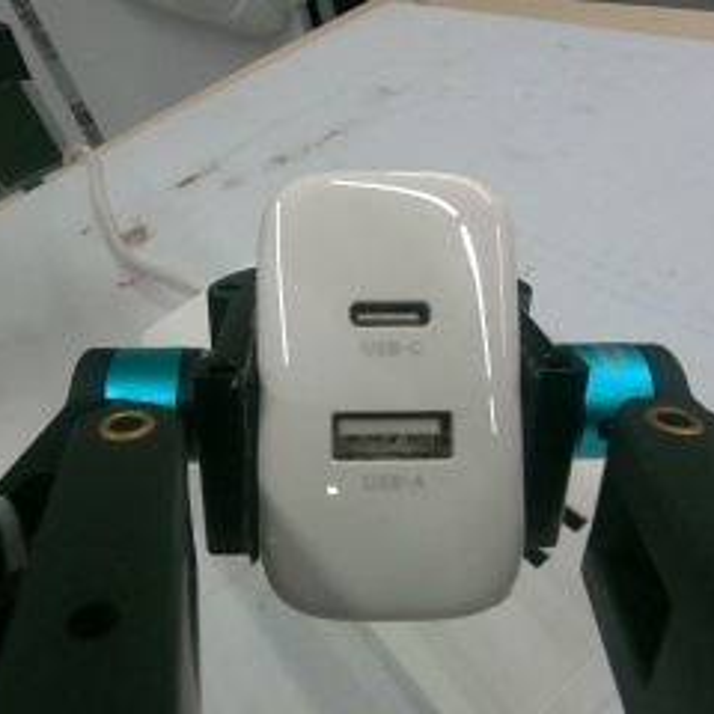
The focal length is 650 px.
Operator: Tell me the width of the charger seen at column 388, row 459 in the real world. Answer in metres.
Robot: 0.034 metres
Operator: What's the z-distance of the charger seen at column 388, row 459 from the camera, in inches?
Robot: 3.3 inches or so.
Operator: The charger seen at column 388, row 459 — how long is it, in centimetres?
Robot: That's around 5.9 centimetres.
